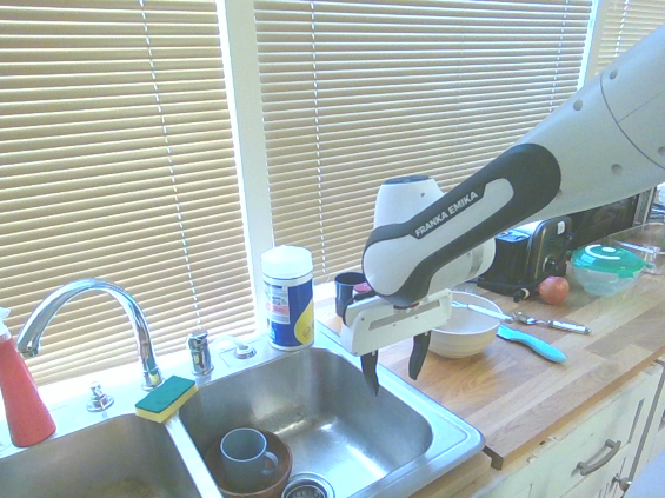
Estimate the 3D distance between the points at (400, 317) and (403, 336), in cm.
3.4
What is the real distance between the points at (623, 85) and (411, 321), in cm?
43.2
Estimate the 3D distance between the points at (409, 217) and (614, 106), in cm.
27.8
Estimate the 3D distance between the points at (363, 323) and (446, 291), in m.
0.154
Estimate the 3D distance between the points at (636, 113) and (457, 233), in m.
0.169
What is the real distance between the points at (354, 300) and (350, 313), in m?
0.021
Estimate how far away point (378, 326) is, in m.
0.697
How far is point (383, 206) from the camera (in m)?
0.638
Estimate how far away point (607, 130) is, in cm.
37.1
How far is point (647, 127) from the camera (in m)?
0.355
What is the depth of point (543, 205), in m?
0.409
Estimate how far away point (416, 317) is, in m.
0.730
